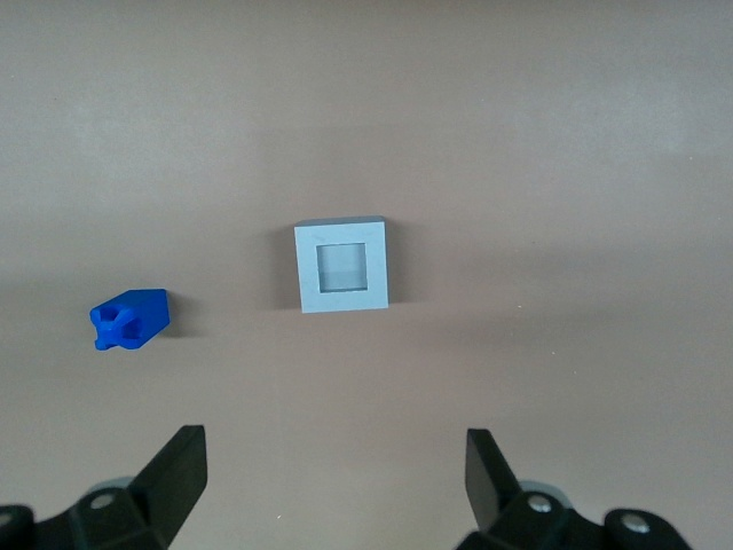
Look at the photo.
Out of the spot at 304,304 and the spot at 623,457, closest to the camera is the spot at 304,304.
From the camera's viewpoint, the farther of the spot at 333,494 and the spot at 343,303 is the spot at 333,494.
In this photo, of the spot at 75,54 and the spot at 432,461, the more distant one is the spot at 432,461.
The spot at 494,497 appears at a camera distance of 10.6 cm.
The straight-line distance between the spot at 494,497 and the spot at 304,304 is 36.4 cm.
